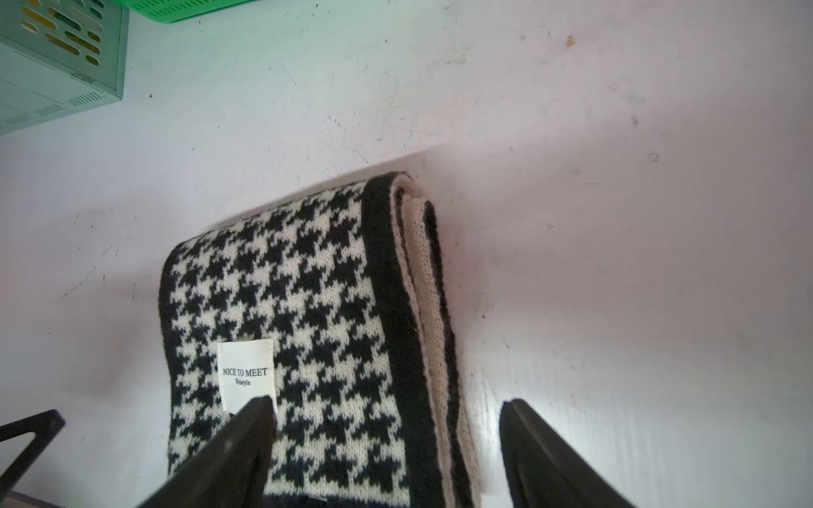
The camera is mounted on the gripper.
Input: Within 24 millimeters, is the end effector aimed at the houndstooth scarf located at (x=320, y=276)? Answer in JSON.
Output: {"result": false}
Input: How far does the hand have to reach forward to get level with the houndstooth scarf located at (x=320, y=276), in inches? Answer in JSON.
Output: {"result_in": 3.0}
